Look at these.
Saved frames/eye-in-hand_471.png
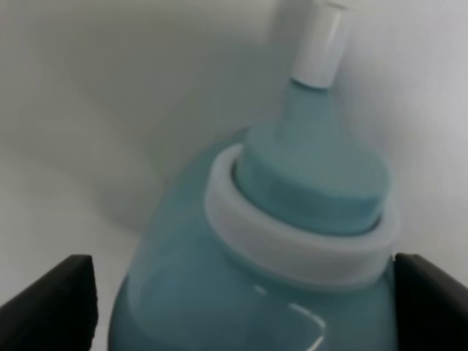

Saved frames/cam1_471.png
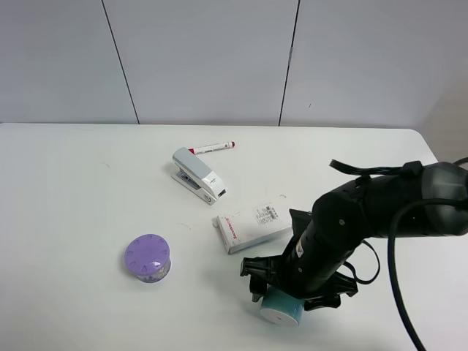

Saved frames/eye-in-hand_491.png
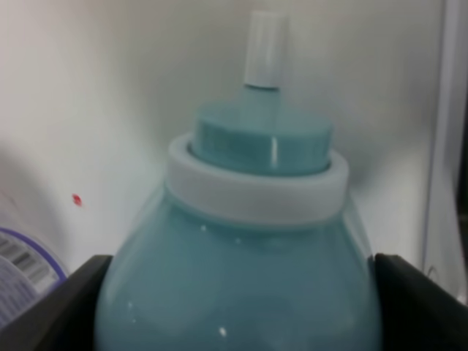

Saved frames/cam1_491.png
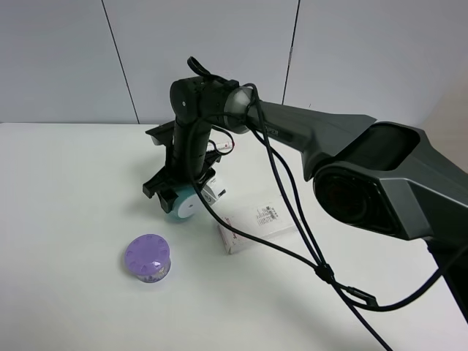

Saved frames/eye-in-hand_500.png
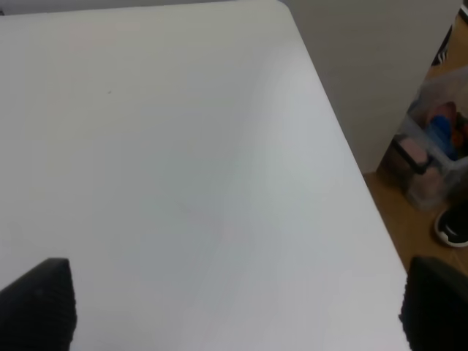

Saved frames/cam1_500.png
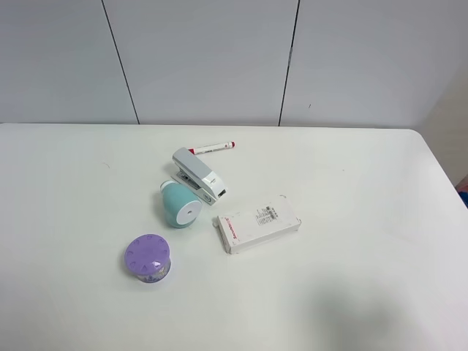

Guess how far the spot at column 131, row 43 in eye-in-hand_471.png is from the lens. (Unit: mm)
137

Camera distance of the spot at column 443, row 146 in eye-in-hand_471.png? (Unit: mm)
136

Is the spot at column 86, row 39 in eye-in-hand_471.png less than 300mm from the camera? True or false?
True.

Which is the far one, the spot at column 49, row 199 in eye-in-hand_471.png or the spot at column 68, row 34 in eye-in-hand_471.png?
spot at column 49, row 199 in eye-in-hand_471.png

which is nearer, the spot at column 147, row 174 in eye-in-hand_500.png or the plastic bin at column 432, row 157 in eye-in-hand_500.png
spot at column 147, row 174 in eye-in-hand_500.png

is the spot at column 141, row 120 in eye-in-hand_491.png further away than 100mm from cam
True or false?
True.

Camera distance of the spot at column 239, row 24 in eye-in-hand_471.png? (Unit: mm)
129

